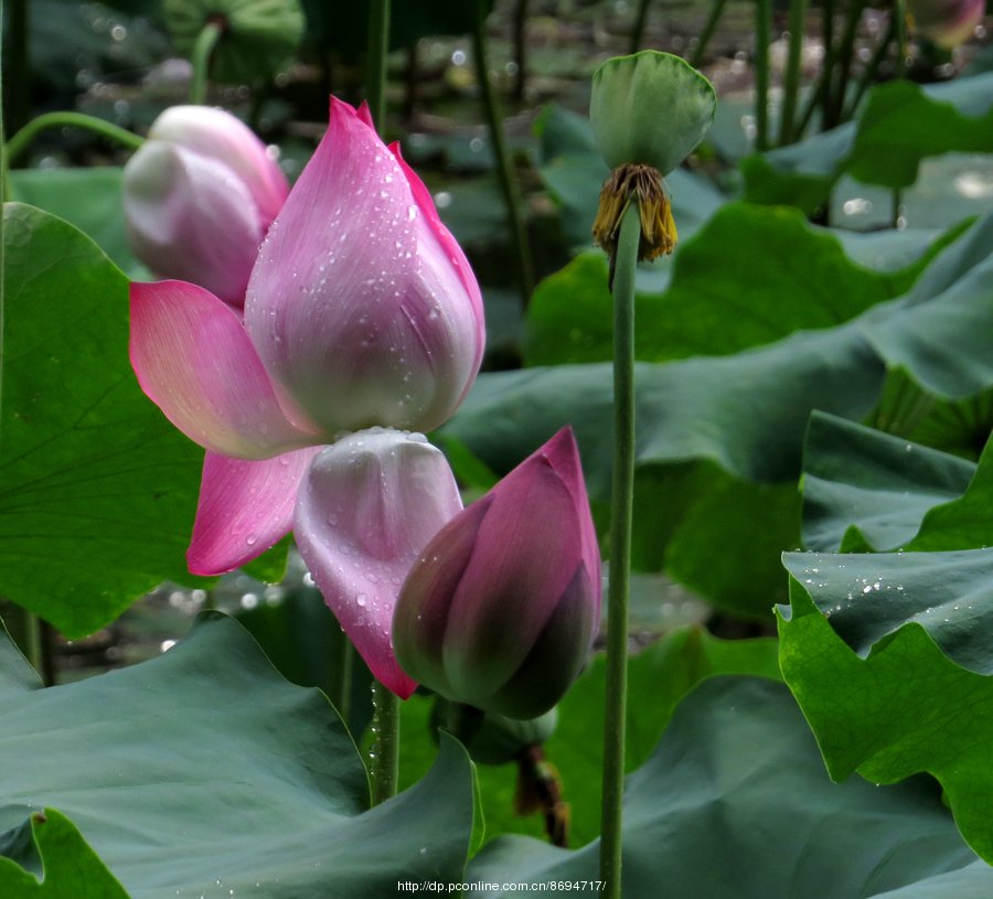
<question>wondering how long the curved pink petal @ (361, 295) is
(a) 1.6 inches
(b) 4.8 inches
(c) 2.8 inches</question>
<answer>b</answer>
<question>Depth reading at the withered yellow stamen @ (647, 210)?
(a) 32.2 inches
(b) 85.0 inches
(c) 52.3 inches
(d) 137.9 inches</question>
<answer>a</answer>
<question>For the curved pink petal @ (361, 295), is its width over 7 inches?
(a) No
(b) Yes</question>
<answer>a</answer>
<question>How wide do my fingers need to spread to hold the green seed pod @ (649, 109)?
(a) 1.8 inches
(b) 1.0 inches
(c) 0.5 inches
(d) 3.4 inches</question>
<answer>a</answer>
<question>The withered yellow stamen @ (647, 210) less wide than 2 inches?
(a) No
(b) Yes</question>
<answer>b</answer>
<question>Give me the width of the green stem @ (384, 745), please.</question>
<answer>0.4 inches</answer>
